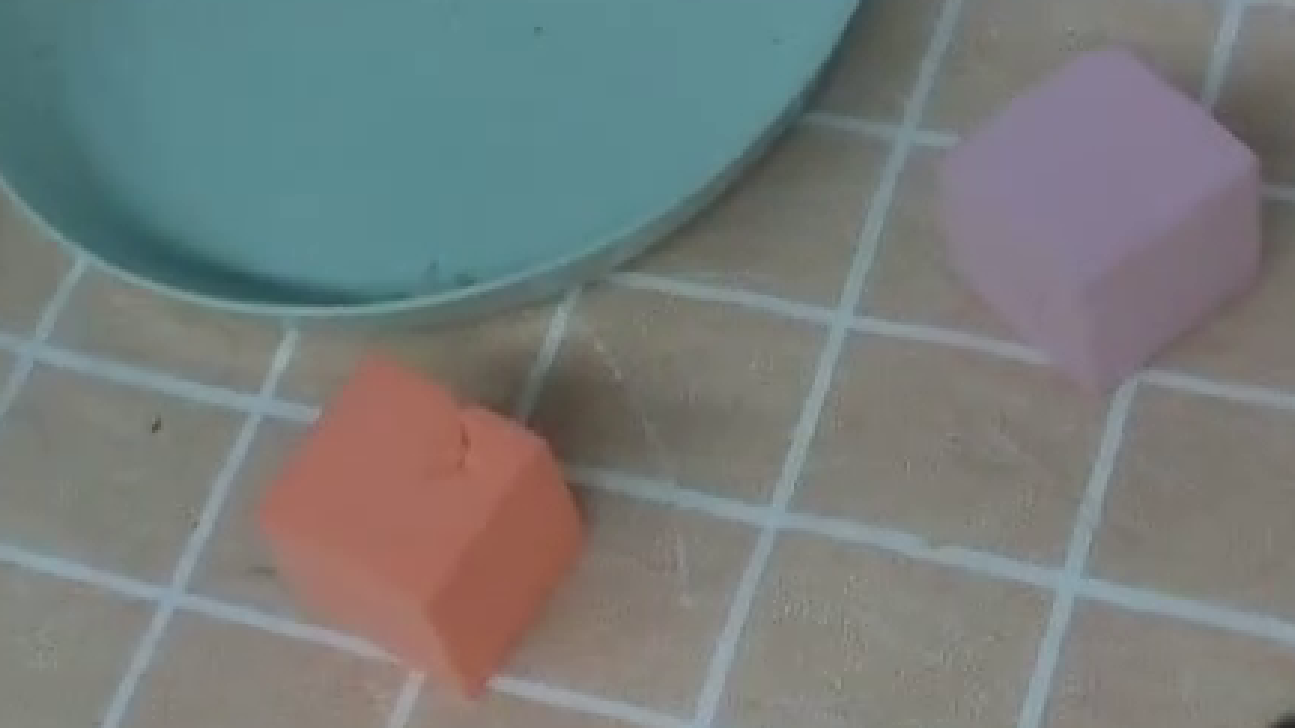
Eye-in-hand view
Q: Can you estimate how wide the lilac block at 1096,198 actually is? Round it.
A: 5 cm
